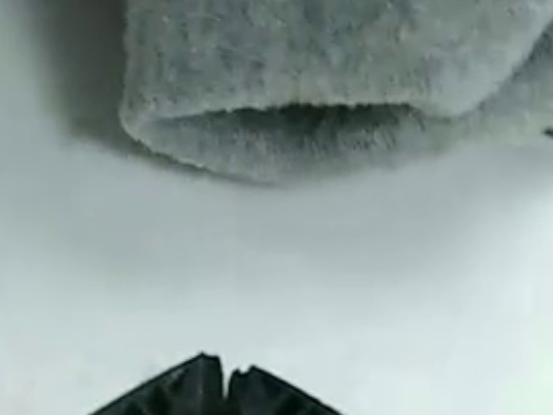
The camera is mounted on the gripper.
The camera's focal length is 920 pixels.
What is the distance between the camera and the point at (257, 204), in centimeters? 36.7
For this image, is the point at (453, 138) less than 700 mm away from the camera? Yes.
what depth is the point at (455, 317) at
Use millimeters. 363
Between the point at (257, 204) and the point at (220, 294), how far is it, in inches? 1.8
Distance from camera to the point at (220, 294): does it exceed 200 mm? Yes.
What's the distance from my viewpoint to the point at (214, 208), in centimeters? 36.1
